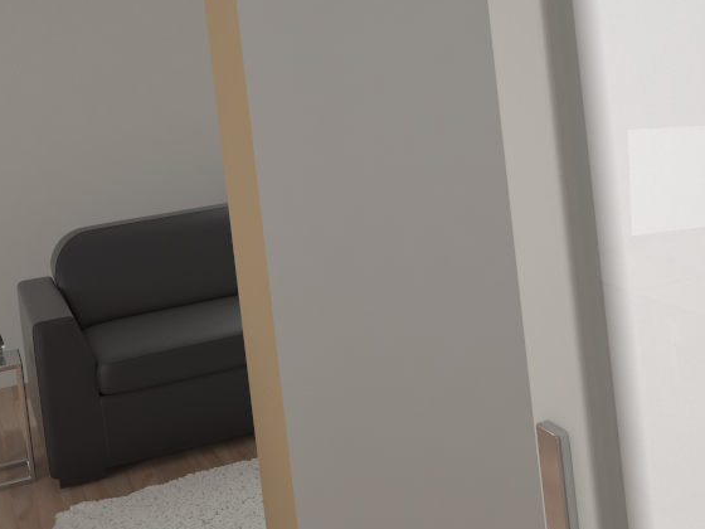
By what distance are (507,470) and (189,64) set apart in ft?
13.4

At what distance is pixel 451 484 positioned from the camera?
2.23 meters

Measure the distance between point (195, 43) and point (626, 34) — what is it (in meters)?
5.05

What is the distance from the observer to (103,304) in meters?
4.90

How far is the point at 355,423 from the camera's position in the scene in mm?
2139

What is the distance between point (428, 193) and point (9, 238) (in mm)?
4078

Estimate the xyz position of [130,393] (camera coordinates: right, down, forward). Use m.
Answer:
(-0.85, 0.48, 4.43)

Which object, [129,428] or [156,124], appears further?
[156,124]

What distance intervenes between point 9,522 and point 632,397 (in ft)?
11.3

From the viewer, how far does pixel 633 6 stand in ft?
3.41

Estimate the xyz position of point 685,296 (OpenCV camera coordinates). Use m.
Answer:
(0.32, 0.03, 1.06)

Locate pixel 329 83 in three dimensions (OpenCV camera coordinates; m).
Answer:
(-0.04, -0.33, 2.02)

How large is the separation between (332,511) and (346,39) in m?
0.87

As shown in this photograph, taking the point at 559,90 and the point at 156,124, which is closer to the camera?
the point at 559,90

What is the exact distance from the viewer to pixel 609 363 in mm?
1223

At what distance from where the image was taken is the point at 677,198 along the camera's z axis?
3.42ft

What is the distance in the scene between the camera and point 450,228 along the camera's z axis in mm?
2145

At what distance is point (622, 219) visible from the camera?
114 cm

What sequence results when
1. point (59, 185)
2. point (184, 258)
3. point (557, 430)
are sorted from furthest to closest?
point (59, 185), point (184, 258), point (557, 430)

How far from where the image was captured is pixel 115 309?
4904 millimetres

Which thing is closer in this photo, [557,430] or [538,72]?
[538,72]

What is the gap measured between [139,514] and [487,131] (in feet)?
7.87

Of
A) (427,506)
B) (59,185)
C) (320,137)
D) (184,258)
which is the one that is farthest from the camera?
(59,185)
